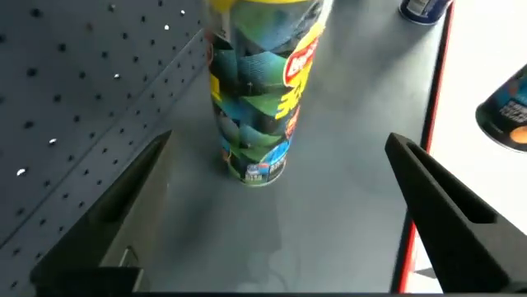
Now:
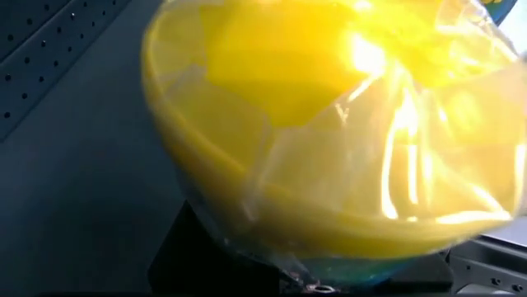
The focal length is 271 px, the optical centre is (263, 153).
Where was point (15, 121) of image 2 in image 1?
[185, 88]
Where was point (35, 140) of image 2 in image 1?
[199, 105]
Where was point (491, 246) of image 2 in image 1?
out of view
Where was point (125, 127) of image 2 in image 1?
hidden
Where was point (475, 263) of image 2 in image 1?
out of view
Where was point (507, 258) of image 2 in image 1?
out of view
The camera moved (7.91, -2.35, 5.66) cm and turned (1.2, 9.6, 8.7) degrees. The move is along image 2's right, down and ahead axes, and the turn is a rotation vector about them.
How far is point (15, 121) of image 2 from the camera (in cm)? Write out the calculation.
Same point in image 1: (185, 88)
Lens distortion: small
Corrected for the turn = (185, 88) rotated by (-1.2, -9.6, -8.7) degrees = (124, 107)
Parallax in x = 124 - 15 = 109 px
Pixels from centre = 124 - 263 = -139 px
Depth = (focal length * move right - pixels from centre * move ahead) / parallax = (271 * 7.91 - (-139) * 5.66) / 109 = (2143.61 - (-786.74)) / 109 = 2930.35 / 109 = 26.9 cm
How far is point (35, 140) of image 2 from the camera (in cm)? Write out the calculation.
Same point in image 1: (199, 105)
Lens distortion: small
Corrected for the turn = (199, 105) rotated by (-1.2, -9.6, -8.7) degrees = (142, 123)
Parallax in x = 142 - 35 = 107 px
Pixels from centre = 142 - 263 = -121 px
Depth = (focal length * move right - pixels from centre * move ahead) / parallax = (271 * 7.91 - (-121) * 5.66) / 107 = (2143.61 - (-684.86)) / 107 = 2828.47 / 107 = 26.4 cm
